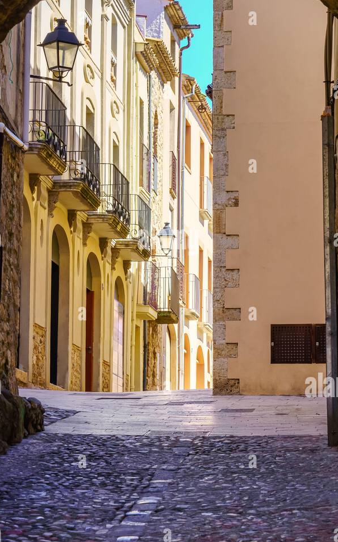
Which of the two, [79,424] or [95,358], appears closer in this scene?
[79,424]

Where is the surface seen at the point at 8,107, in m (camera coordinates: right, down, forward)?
(-1.65, -1.68, 12.06)

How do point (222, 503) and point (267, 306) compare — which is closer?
point (222, 503)

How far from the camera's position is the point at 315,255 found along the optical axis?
51.0 ft

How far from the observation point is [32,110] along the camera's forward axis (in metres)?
18.4

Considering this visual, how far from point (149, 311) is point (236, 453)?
64.3ft

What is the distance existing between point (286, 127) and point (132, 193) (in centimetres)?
1171

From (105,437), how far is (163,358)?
21.5 meters

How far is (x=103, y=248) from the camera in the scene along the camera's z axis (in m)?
24.6

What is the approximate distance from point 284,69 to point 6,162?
19.2ft

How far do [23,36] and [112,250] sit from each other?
41.2ft

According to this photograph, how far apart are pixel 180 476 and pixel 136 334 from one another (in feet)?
67.1

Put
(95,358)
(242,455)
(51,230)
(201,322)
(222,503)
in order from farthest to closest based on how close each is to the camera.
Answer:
(201,322)
(95,358)
(51,230)
(242,455)
(222,503)

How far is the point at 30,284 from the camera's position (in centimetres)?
1819

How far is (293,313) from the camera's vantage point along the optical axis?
50.7ft

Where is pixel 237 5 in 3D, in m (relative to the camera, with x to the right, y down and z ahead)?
(0.97, -3.79, 16.77)

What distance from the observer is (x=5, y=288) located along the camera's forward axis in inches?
445

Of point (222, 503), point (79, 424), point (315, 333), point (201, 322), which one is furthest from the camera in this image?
point (201, 322)

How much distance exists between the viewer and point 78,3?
22.0m

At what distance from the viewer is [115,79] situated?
26.5 m

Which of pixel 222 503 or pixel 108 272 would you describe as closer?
pixel 222 503

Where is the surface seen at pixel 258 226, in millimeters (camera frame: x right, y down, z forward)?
(1198, -592, 15780)

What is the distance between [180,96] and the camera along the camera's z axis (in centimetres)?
3433
